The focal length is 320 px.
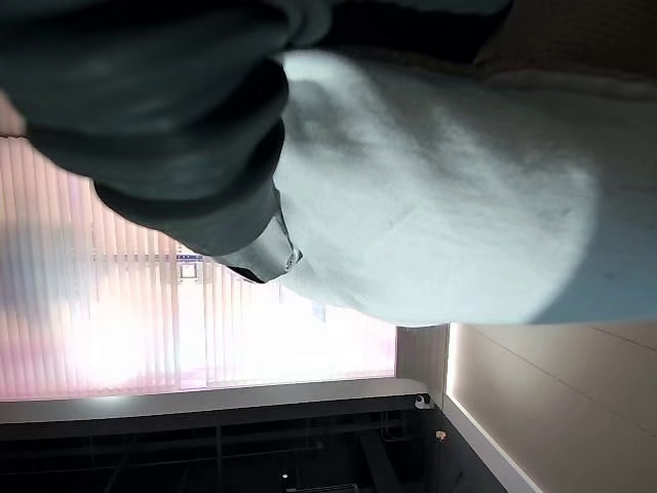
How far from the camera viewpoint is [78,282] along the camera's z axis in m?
1.600

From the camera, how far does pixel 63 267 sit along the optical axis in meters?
1.572

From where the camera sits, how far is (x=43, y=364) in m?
1.648

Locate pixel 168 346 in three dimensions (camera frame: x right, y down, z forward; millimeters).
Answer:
(-769, 449, 1750)

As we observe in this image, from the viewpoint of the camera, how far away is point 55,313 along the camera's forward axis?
1611 millimetres

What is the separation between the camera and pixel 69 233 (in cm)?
154.3

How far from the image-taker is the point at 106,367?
171.1 centimetres

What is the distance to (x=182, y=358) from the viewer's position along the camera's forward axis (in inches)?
69.89

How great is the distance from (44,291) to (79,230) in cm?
34.8

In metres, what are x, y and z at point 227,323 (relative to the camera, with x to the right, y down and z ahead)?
(-0.465, 0.329, 1.780)

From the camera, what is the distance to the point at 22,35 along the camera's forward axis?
97mm

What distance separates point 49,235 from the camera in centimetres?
152.9

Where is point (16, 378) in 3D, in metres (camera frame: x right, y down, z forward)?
(-1.487, 0.582, 1.636)
